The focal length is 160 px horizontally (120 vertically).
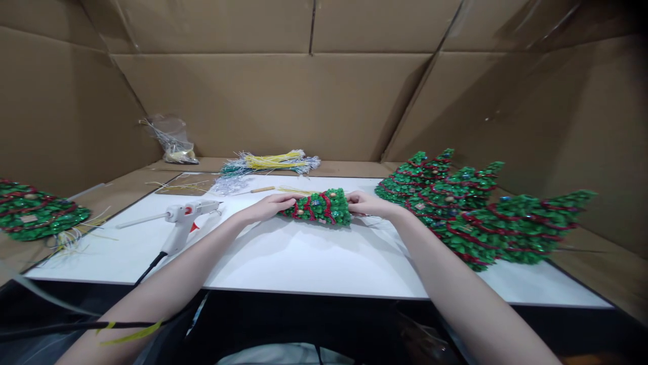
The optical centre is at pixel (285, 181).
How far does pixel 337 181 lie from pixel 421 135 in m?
0.408

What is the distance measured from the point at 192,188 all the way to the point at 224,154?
10.98 inches

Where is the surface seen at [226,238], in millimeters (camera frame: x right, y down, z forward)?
(-91, 117, 244)

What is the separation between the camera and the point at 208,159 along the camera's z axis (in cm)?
67.7

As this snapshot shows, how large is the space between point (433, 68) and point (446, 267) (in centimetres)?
66.4

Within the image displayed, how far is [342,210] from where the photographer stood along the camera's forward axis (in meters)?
0.289

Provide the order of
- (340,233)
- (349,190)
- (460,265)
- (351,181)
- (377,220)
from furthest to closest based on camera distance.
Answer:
(351,181), (349,190), (377,220), (340,233), (460,265)

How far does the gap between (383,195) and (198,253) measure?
1.490 ft

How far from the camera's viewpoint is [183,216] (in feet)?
0.889

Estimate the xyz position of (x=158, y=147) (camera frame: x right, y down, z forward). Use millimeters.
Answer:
(-529, -188, 660)

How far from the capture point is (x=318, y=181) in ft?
1.741

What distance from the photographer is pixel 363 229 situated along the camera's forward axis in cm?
33.6

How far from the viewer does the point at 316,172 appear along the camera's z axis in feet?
1.886

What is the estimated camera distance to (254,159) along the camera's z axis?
0.559 metres

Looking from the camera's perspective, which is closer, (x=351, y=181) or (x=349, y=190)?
(x=349, y=190)

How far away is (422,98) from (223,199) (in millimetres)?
742

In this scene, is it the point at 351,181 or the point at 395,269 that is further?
the point at 351,181

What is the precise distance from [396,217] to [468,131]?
65.8 cm

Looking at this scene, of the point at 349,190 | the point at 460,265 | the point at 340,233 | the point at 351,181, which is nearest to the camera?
the point at 460,265

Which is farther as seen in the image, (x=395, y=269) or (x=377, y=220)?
(x=377, y=220)

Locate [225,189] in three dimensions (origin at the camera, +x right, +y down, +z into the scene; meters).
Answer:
(-0.177, 0.034, 0.469)

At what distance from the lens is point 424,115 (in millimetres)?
541

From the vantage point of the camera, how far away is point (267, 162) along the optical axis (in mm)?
567
